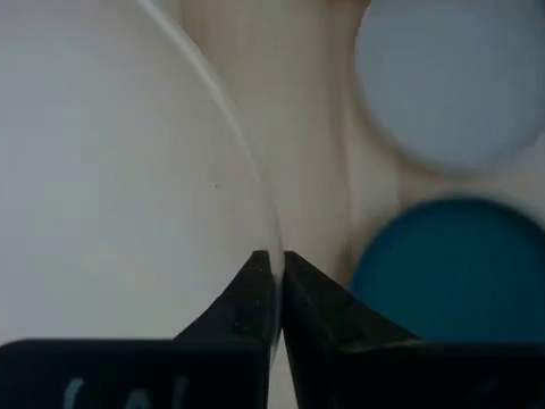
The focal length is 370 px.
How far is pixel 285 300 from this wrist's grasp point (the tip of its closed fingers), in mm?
19

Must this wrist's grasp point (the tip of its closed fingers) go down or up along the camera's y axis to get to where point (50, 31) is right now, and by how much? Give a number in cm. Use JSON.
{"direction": "up", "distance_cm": 7.6}

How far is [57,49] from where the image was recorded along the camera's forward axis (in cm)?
11.5

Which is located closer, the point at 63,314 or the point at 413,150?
the point at 63,314

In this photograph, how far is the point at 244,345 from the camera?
0.037m

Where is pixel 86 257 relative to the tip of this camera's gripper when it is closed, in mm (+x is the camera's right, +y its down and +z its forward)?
(-72, 0, 23)

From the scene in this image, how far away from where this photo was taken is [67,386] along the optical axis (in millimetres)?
34

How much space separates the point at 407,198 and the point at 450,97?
0.096m

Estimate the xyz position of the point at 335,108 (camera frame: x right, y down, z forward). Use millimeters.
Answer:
(52, -81, 314)

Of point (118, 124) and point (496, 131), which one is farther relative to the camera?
point (496, 131)

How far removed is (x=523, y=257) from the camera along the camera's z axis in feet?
1.062

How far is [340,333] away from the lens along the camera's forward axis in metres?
0.062

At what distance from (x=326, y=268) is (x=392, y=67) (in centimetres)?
18.0

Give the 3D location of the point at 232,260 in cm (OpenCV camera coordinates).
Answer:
(-1.4, 1.9, 12.2)

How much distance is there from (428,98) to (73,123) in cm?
29.3

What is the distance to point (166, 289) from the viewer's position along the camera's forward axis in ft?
0.424

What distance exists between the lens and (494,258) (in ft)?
1.053

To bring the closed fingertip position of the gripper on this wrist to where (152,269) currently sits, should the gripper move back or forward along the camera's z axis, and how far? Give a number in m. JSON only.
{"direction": "forward", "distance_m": 0.020}

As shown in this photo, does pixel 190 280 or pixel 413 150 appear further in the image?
pixel 413 150

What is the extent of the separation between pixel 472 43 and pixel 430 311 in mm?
234

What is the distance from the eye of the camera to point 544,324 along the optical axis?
0.320m

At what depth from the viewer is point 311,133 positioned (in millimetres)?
310

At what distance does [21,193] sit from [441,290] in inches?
12.04

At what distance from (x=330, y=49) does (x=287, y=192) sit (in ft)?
0.420

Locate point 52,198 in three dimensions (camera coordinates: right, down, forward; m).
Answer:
(-0.081, -0.002, 0.130)
